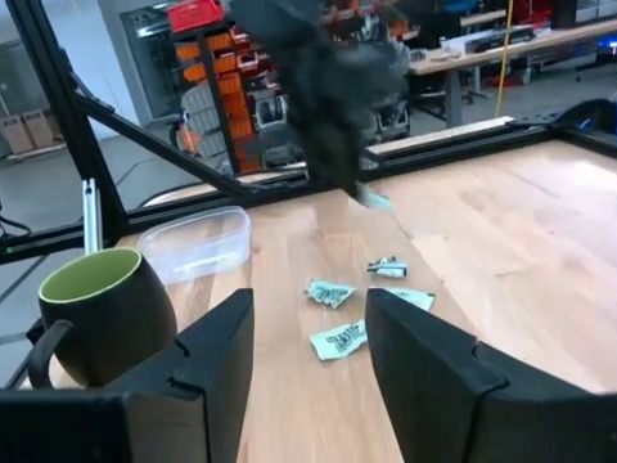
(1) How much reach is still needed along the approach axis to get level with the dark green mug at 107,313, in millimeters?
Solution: about 176 millimeters
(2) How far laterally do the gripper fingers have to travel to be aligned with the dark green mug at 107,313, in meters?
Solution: 0.132 meters left
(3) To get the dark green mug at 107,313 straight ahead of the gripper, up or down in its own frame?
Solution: down
